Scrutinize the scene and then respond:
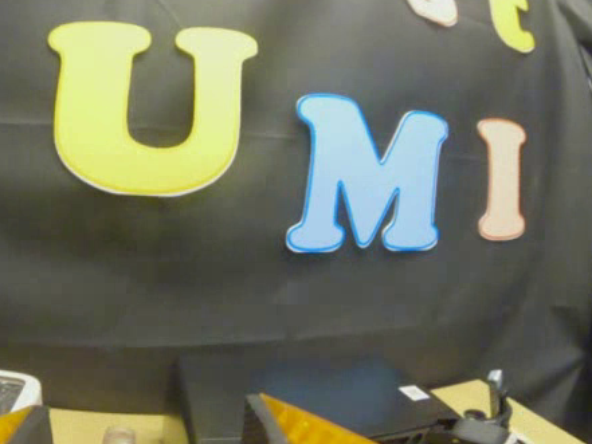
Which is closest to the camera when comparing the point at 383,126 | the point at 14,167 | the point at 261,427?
the point at 261,427

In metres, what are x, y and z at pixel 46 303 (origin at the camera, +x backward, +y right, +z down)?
(-0.609, -0.403, 0.160)

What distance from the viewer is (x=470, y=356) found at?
1035 millimetres

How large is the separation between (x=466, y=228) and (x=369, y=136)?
0.345m

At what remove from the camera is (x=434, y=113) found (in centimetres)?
88.8

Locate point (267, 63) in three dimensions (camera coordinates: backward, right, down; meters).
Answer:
(-0.729, -0.034, -0.320)

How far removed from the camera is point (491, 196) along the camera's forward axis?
3.205ft

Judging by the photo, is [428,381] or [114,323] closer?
[114,323]

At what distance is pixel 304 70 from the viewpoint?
759 mm

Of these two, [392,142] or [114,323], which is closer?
[114,323]

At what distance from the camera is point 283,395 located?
54.7cm

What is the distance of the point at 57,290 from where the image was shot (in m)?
0.613

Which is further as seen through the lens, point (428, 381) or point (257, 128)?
point (428, 381)

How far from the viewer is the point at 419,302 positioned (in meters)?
0.918

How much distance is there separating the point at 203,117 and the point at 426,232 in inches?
21.10

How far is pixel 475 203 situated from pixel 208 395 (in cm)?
75.5

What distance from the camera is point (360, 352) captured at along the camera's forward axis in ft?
2.849

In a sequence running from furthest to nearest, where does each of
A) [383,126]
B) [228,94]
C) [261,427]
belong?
[383,126], [228,94], [261,427]

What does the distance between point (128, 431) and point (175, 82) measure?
0.597 metres

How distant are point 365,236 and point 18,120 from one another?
67.3cm

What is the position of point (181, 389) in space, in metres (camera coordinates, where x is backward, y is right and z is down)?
(-0.529, -0.139, 0.260)

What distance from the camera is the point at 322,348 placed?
32.89 inches

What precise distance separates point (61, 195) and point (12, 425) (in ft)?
1.919
